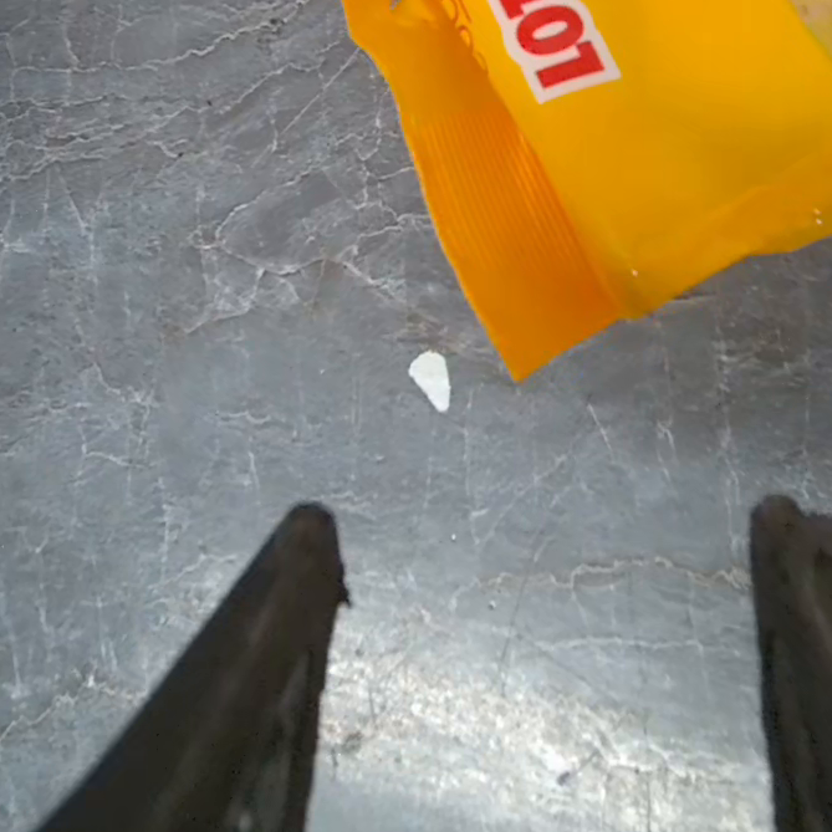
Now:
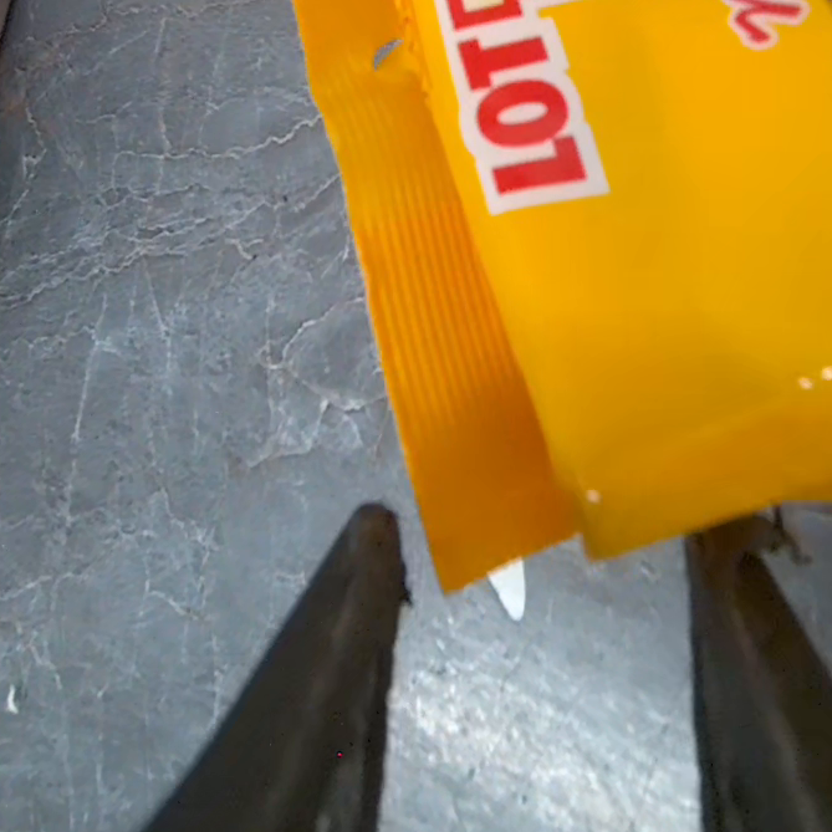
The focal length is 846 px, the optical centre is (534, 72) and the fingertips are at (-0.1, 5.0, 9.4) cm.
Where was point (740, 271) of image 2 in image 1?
[716, 115]
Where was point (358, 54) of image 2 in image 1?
[380, 3]
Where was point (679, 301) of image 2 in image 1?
[680, 139]
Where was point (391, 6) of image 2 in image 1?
out of view
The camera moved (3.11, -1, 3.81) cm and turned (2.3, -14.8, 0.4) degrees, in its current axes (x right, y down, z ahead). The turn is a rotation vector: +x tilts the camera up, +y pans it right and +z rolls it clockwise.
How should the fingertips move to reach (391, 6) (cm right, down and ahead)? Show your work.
In image 1: out of view, so can't triangulate
Estimated depth ~ 11.0 cm
Right of the camera = (x - centre x) * depth / focal length = (391 - 534) * 11.0 / 846 = -1.9 cm
Down from the camera = (y - centre y) * depth / focal length = (6 - 72) * 11.0 / 846 = -0.9 cm
From the fingertips = (right, down, depth) - fingertips = (-1.9, -0.9, 11.0) - (-0.1, 5.0, 9.4) = (-1.8, -5.9, 1.6) cm
Between the fingers? no
